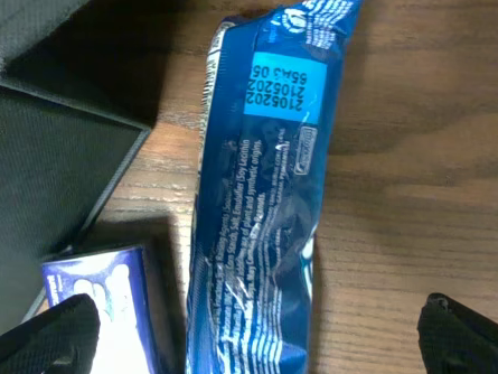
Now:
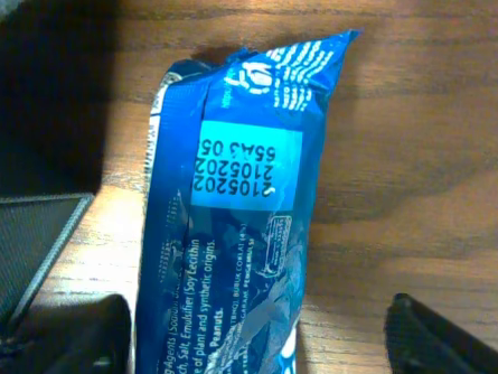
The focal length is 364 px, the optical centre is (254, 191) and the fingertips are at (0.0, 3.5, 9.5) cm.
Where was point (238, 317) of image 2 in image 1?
[275, 201]
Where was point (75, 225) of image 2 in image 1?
[134, 154]
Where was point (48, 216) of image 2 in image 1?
[116, 141]
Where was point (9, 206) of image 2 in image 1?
[87, 120]
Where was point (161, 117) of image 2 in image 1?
[222, 51]
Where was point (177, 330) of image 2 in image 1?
[230, 209]
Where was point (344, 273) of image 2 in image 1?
[353, 196]
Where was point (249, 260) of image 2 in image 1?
[284, 157]
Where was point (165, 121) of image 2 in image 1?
[225, 52]
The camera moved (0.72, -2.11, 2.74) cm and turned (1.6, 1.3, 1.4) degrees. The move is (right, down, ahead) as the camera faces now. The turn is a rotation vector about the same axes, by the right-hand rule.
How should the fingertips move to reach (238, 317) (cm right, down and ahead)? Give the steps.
Match in image 1: (275, 201)
Lens distortion: small
With the camera's turn undone = (275, 201) rotated by (-1.6, -1.3, -1.4) degrees = (267, 211)
Disparity in y = 211 − 317 = -106 px
Pixels from centre = 211 − 191 = 20 px
Depth = (focal length × move down − pixels from centre × move ahead) / disparity = (364 × (-2.11) − 20 × 2.74) / (-106) = (-768.04 − 54.8) / (-106) = -822.84 / (-106) = 7.8 cm
Right of the camera = (x − centre x) × depth / focal length = (238 − 254) × 7.8 / 364 = -0.3 cm
Down from the camera = (y − centre y) × depth / focal length = (317 − 191) × 7.8 / 364 = 2.7 cm
Offset = (right, down, depth) − fingertips = (-0.3, 2.7, 7.8) − (0.0, 3.5, 9.5) = (-0.3, -0.8, -1.7) cm
Would closing now pinch that exact spot? maybe
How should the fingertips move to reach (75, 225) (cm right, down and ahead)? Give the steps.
Match in image 1: (134, 154)
Lens distortion: small
With the camera's turn undone = (134, 154) rotated by (-1.6, -1.3, -1.4) degrees = (124, 167)
Disparity in y = 167 − 225 = -58 px
Pixels from centre = 167 − 191 = -24 px
Depth = (focal length × move down − pixels from centre × move ahead) / disparity = (364 × (-2.11) − (-24) × 2.74) / (-58) = (-768.04 − (-65.76)) / (-58) = -702.28 / (-58) = 12.1 cm
Right of the camera = (x − centre x) × depth / focal length = (75 − 254) × 12.1 / 364 = -6.0 cm
Down from the camera = (y − centre y) × depth / focal length = (225 − 191) × 12.1 / 364 = 1.1 cm
Offset = (right, down, depth) − fingertips = (-6.0, 1.1, 12.1) − (0.0, 3.5, 9.5) = (-6.0, -2.4, 2.6) cm
Would closing now pinch that exact spot? no
